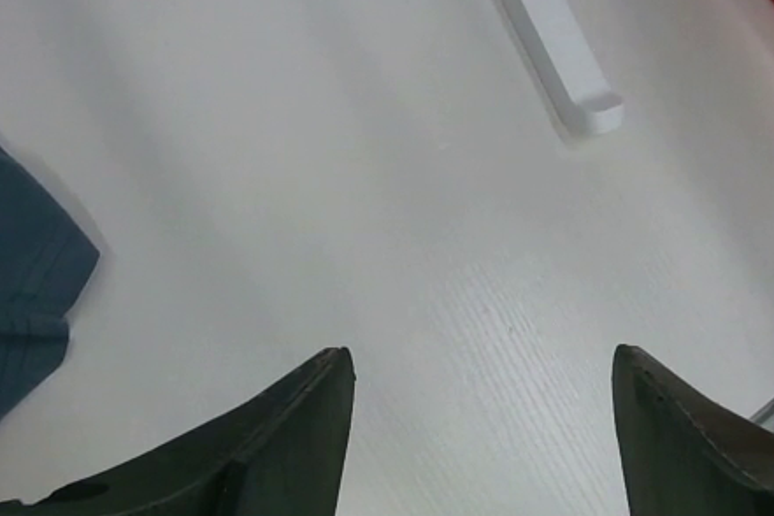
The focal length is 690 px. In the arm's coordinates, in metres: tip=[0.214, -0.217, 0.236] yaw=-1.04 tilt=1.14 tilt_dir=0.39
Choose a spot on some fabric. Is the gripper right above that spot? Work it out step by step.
Fabric: pixel (0, 262)
Spot straight below the gripper: (357, 414)
Error right in the picture ≈ -0.165 m
Error up in the picture ≈ 0.062 m
Picture right, in the arm's axes = (cos(yaw), sin(yaw)) = (cos(-1.04), sin(-1.04)) = (0.506, -0.862)
Picture up, in the arm's axes = (-sin(yaw), cos(yaw)) = (0.862, 0.506)
Move = error right × picture right + error up × picture up = -0.165 × (0.506, -0.862) + 0.062 × (0.862, 0.506) = (-0.030, 0.174) m
Goal = tip + move = (0.214, -0.217) + (-0.030, 0.174) = (0.184, -0.043) m
Distance to move = √((-0.030)² + 0.174²) = 0.177 m
Lined up (within 0.02 m)? 0.177 ≥ 0.02, so no
